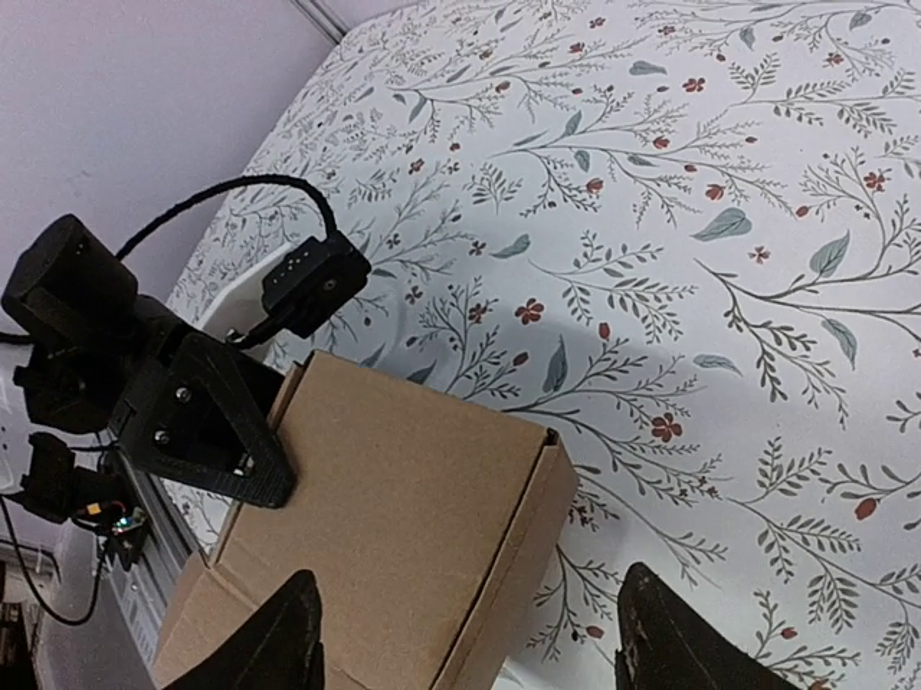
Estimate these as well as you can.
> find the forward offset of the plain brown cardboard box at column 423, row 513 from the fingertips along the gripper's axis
Looks like 49 millimetres.
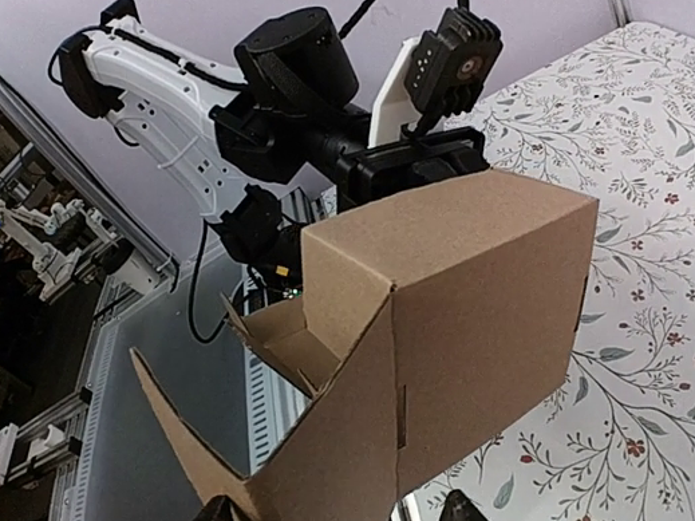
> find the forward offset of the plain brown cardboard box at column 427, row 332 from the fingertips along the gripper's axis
Looks like 51 millimetres.
